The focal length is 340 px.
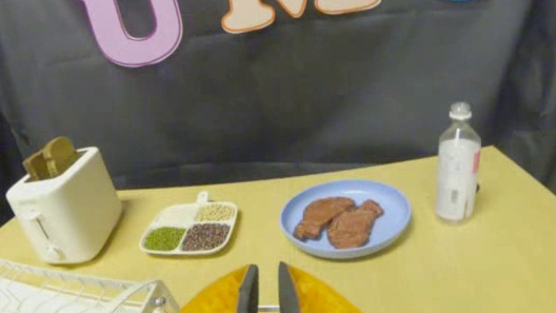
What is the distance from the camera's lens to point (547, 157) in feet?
2.32

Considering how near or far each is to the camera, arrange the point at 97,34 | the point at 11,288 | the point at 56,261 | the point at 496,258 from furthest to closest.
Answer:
the point at 97,34, the point at 56,261, the point at 11,288, the point at 496,258

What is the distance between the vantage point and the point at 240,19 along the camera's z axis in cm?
74.2

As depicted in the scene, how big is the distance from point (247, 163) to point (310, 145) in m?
0.17

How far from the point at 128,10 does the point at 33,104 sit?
474 mm

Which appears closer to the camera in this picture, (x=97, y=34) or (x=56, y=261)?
(x=56, y=261)

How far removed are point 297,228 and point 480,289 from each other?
283 millimetres

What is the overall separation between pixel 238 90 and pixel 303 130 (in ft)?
0.64

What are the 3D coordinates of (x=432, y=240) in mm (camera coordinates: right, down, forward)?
(214, 137, 435)

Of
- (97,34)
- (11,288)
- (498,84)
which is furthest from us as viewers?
(97,34)

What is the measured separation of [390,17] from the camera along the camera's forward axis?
69.0cm

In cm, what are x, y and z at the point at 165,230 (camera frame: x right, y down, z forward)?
(-19.5, 15.0, 57.1)

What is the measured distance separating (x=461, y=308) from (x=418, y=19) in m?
0.67

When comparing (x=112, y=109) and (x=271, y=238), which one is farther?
(x=112, y=109)

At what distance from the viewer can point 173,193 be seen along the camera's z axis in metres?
0.73

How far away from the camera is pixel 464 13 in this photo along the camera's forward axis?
0.64m

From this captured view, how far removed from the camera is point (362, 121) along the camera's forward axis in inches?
31.08

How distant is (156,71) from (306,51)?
0.38 m

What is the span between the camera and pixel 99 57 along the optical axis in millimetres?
808

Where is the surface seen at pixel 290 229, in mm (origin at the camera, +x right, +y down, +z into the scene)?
(19, 129, 523)

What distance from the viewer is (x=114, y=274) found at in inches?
19.49

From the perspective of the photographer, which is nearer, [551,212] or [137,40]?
[551,212]

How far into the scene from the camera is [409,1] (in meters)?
0.67
